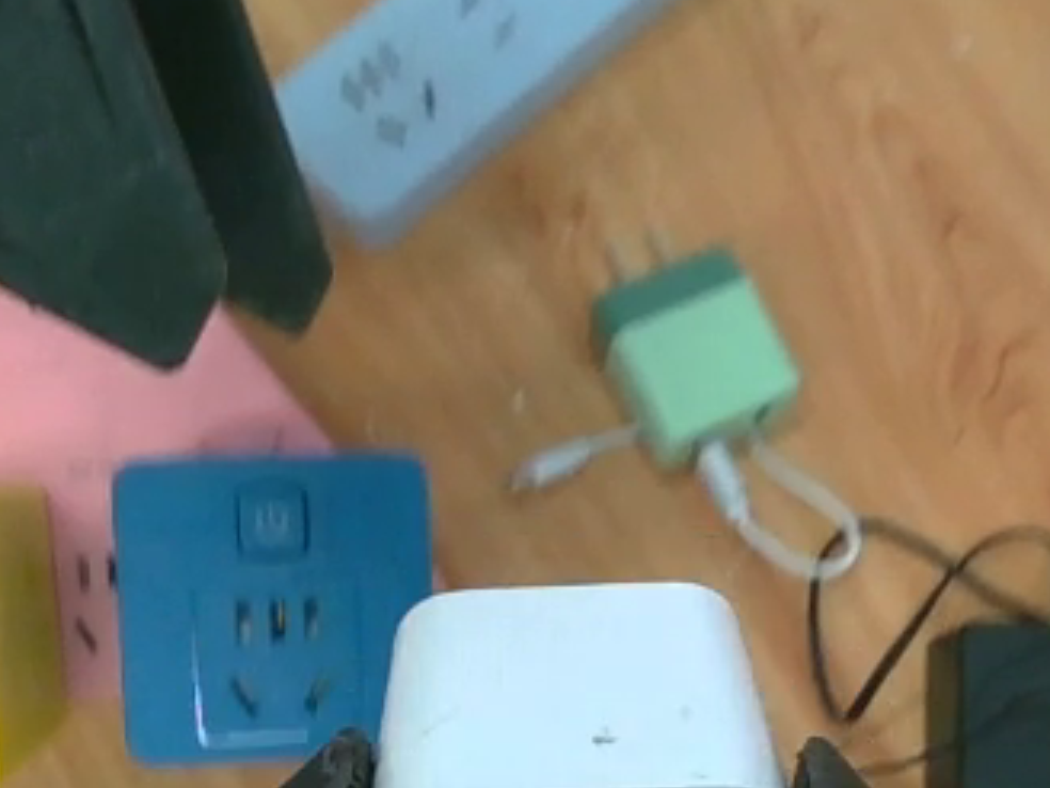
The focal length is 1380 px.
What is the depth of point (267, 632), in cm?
26.2
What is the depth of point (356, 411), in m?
0.365
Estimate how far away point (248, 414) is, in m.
0.320
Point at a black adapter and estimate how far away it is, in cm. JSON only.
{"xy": [1025, 683], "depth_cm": 34.6}
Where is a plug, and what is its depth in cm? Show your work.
Location: (280, 542)
Edges: (272, 461), (278, 758)
Apparent size = √((278 - 272)² + (758 - 461)²) = 297 px
Physical size ≈ 5.7 cm
Depth = focal length × physical size / apparent size = 1380 × 5.7 / 297 = 26.5 cm
